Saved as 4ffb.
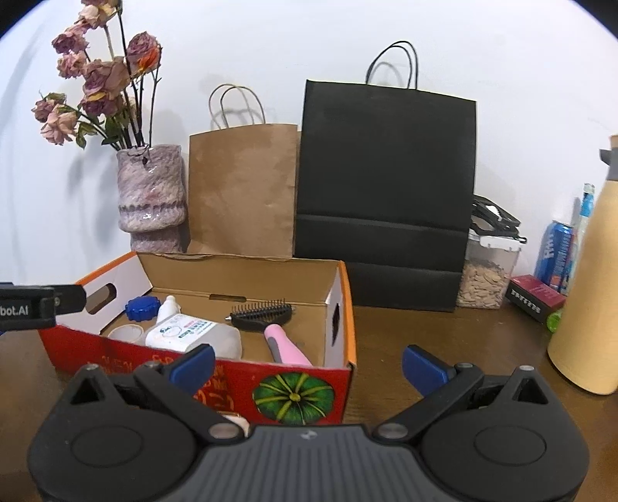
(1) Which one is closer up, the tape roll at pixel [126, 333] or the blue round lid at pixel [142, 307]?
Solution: That would be the tape roll.
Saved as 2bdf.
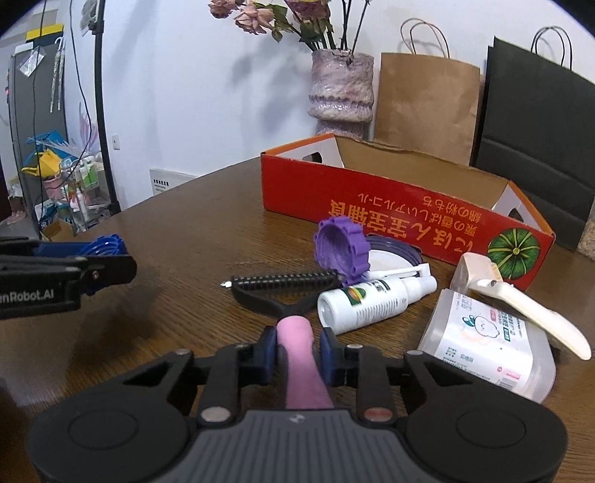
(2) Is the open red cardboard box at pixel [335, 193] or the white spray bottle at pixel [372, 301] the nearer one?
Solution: Closer: the white spray bottle
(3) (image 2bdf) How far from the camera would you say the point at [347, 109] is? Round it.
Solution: Looks like 18 inches.
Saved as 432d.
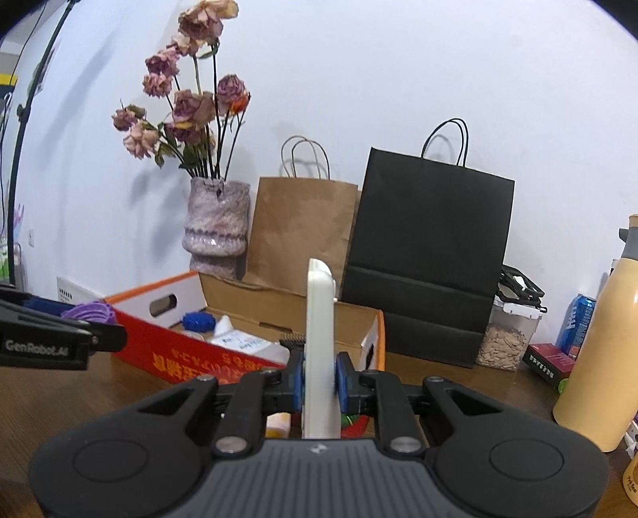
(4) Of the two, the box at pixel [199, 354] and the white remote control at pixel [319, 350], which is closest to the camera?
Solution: It looks like the white remote control is nearer.
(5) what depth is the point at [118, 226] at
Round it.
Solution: 29 inches, roughly.
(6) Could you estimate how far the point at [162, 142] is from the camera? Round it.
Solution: 18 inches, roughly.
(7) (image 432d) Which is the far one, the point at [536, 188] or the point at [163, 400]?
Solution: The point at [536, 188] is the more distant one.
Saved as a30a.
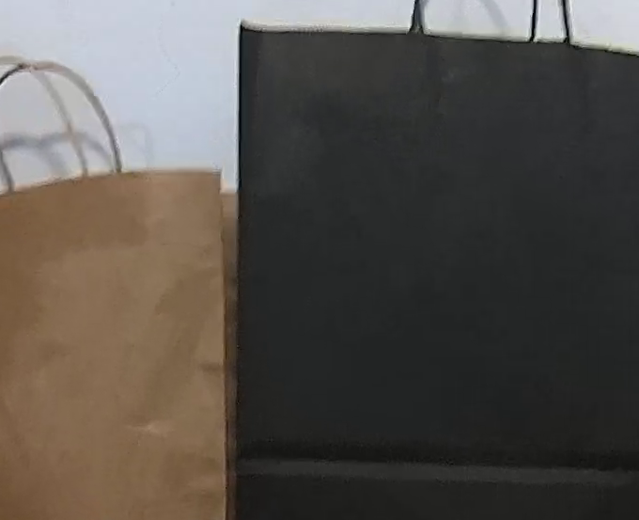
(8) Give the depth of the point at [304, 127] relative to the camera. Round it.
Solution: Around 12 inches.
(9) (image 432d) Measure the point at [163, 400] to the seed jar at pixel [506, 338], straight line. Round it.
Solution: It comes to 20 inches.
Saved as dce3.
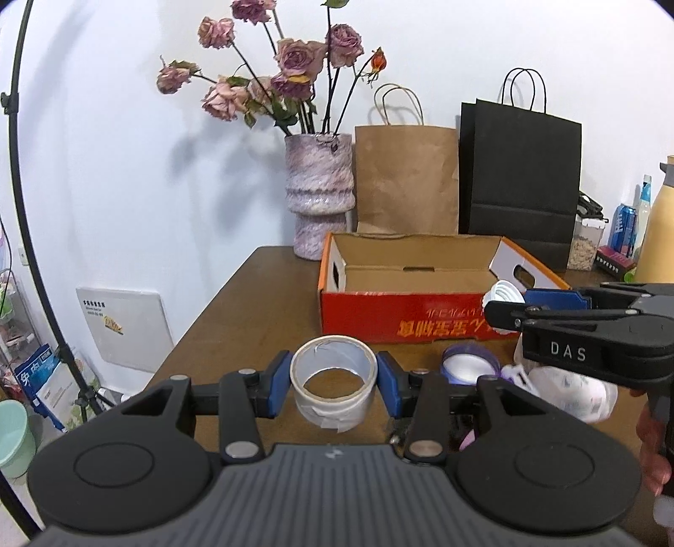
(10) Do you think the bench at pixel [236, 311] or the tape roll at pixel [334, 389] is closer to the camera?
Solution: The nearer one is the tape roll.
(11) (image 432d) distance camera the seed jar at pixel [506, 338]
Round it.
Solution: Maybe 17 inches.
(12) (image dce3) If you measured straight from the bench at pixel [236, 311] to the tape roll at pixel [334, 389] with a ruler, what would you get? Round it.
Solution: Straight line: 8 inches.
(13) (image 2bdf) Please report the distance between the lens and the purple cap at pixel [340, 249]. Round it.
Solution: About 8 inches from the camera.
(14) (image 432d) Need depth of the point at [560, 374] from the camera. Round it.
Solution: The depth is 15 inches.
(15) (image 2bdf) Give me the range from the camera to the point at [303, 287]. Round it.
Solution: The point at [303, 287] sits about 8 inches away.
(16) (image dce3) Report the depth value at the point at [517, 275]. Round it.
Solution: Approximately 18 inches.
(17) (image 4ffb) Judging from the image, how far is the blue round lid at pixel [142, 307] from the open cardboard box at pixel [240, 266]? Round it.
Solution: About 6 inches.
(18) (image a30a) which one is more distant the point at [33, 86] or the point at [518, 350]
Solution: The point at [33, 86] sits farther back.
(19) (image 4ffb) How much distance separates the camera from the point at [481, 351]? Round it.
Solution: About 12 inches.
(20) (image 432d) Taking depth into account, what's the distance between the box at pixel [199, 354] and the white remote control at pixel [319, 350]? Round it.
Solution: It comes to 8 inches.
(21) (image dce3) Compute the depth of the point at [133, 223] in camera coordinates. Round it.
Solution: The depth is 29 inches.
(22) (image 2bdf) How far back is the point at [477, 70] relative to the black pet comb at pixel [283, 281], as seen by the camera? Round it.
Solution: By about 5 inches.
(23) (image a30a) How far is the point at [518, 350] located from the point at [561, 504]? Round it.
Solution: My estimate is 3 inches.
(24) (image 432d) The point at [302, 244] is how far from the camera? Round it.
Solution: 21 inches.
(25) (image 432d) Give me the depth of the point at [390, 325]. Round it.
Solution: It's 19 inches away.
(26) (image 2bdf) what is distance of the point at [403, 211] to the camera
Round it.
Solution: Looks like 10 inches.
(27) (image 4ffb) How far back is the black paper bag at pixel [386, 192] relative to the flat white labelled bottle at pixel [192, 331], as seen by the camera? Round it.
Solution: Approximately 5 inches.
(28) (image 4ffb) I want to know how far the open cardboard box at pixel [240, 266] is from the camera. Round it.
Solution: Close to 16 inches.
